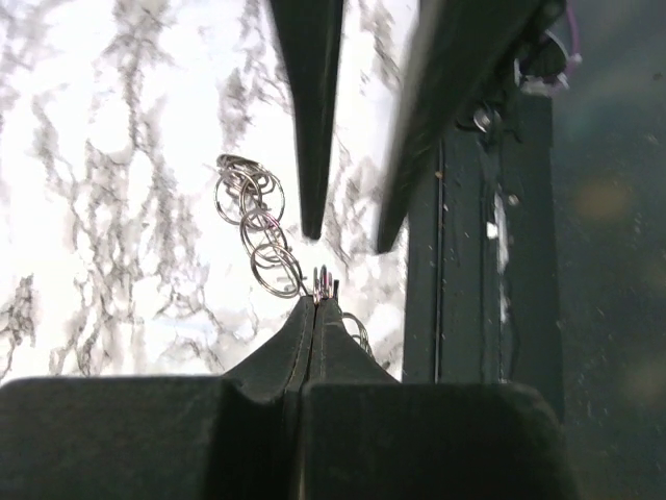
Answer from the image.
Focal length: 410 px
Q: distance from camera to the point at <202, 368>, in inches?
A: 15.4 in
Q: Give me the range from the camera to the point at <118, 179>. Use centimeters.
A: 43.1 cm
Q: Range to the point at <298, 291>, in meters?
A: 0.415 m
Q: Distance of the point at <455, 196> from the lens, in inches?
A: 17.7 in
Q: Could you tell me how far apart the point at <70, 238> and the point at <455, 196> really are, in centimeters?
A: 40.8 cm
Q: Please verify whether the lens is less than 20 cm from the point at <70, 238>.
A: no
